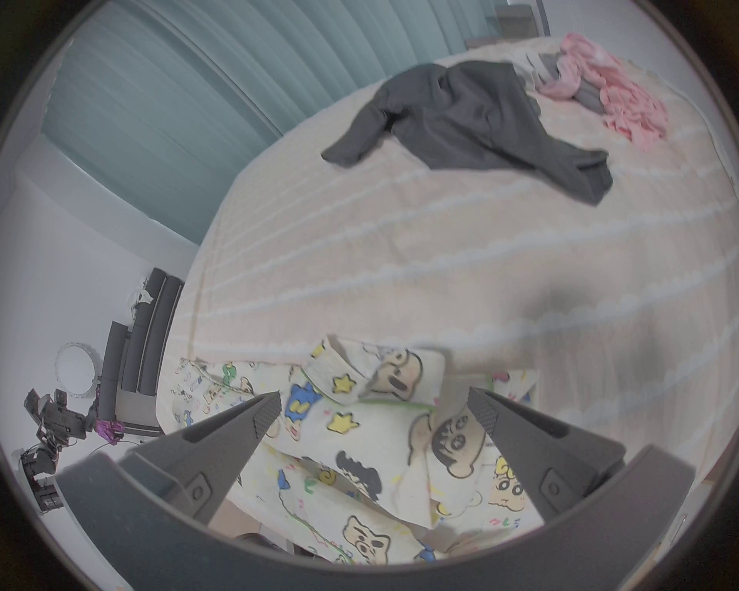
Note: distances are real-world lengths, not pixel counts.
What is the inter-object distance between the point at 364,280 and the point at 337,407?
13.7 cm

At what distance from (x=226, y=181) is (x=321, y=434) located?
197.5 centimetres

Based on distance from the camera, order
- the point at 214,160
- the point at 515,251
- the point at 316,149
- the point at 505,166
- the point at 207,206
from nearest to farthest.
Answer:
the point at 515,251 < the point at 505,166 < the point at 316,149 < the point at 214,160 < the point at 207,206

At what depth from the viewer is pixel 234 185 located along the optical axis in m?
0.95

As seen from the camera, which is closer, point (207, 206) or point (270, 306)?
point (270, 306)

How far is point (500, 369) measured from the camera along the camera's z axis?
0.13 meters

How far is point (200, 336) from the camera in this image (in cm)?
40.0

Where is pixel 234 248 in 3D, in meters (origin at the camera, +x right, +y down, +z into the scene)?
(-0.371, -0.130, 0.478)

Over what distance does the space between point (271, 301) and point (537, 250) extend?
1.151 ft

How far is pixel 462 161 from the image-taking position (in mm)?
213

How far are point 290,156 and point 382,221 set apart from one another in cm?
61.2

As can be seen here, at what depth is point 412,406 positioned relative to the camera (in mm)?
121

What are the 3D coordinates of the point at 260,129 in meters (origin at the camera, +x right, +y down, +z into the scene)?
(-0.728, -1.119, 0.986)

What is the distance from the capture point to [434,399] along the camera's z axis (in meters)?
0.12

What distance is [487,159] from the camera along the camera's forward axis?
0.641 feet

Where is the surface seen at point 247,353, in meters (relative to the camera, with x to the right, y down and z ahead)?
(-0.196, 0.093, 0.283)

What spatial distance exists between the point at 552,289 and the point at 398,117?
1.218 ft

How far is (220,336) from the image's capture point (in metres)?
0.35

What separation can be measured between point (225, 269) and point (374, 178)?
44.1 centimetres

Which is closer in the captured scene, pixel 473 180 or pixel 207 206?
pixel 473 180

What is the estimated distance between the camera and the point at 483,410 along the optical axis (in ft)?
0.25

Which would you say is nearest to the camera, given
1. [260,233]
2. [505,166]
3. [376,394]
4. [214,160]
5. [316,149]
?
[376,394]
